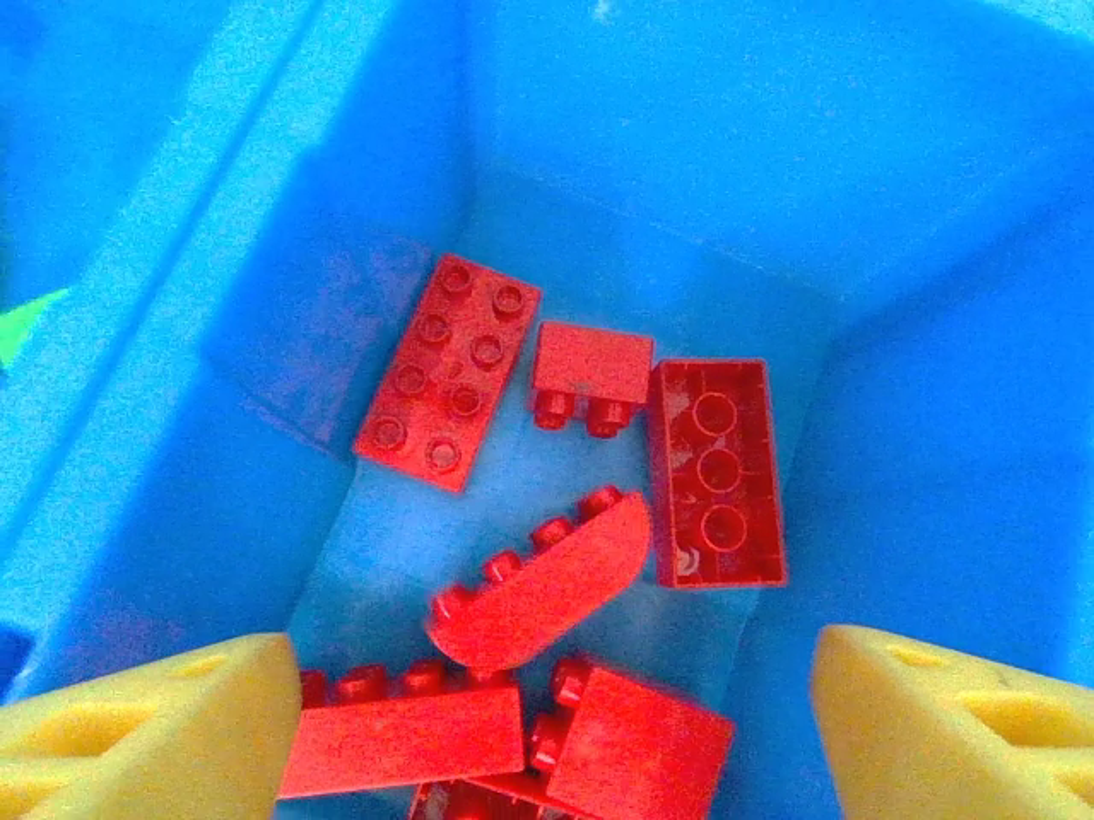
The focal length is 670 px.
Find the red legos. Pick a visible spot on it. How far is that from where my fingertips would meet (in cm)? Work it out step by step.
Where the fingertips would meet: at (556, 663), depth ≈ 9.3 cm
Red legos: at (564, 579), depth ≈ 16.1 cm
Forward = object depth - fingertip depth = 16.1 - 9.3 = 6.8 cm
Right of the fingertips ≈ 0.3 cm
Down from the fingertips ≈ 0.6 cm
Distance = √(forward² + right² + down²) = √(6.8² + 0.3² + 0.6²) = 6.8 cm
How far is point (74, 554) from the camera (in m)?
0.085
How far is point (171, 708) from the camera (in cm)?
6.9
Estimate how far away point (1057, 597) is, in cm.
9.9
